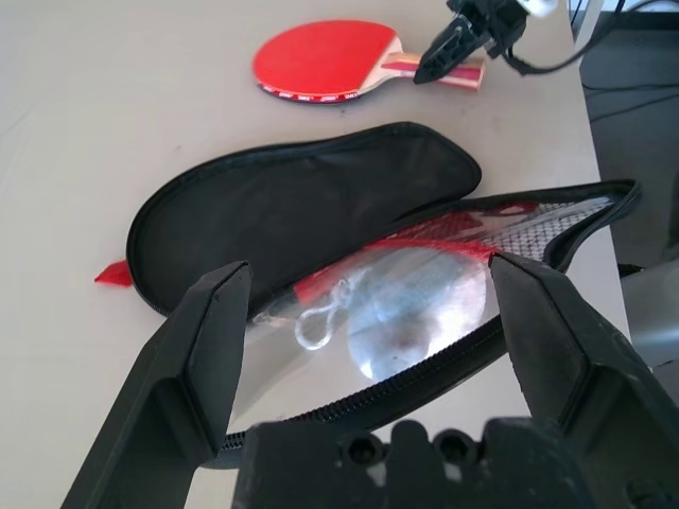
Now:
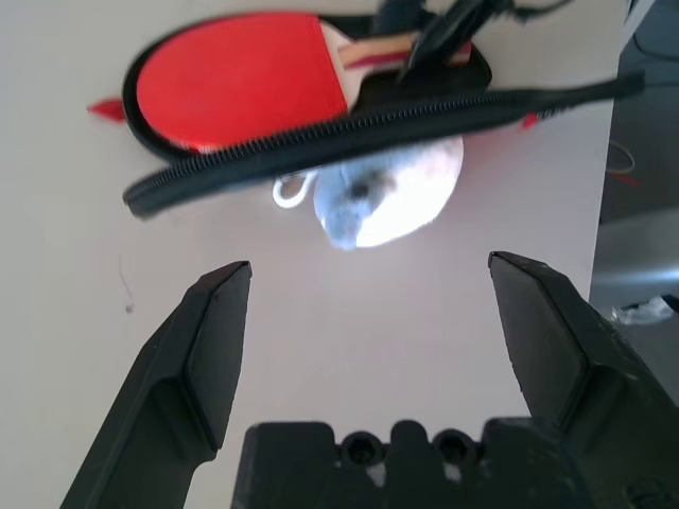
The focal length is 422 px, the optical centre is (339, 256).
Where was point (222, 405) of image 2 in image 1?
on the gripper
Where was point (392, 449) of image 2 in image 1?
on the gripper
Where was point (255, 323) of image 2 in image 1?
hidden
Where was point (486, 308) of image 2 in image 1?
[483, 382]
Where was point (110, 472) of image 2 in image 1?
on the gripper
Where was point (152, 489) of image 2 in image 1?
on the gripper
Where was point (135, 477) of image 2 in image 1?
on the gripper
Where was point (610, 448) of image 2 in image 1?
on the gripper
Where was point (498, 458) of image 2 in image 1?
on the gripper
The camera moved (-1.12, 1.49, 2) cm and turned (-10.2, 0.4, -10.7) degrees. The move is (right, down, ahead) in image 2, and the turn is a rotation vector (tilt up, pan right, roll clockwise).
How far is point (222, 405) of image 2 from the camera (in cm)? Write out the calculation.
Same point in image 1: it moves with the camera, so can't triangulate
Depth by eye ~ 9.5 cm
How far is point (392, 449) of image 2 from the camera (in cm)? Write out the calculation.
Same point in image 1: it moves with the camera, so can't triangulate
Depth by eye ~ 6.3 cm
